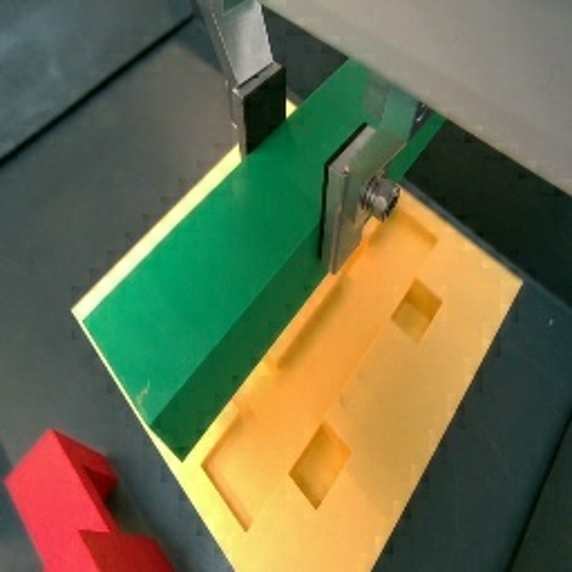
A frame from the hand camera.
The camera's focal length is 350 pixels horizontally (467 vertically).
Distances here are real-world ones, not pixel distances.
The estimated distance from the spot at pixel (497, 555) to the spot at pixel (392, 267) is 0.160 m.
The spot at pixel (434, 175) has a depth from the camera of 0.322 m.
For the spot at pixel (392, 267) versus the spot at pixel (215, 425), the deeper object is the spot at pixel (392, 267).
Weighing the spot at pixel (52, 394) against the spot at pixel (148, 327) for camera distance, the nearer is the spot at pixel (148, 327).
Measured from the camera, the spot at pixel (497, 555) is 0.228 m away.
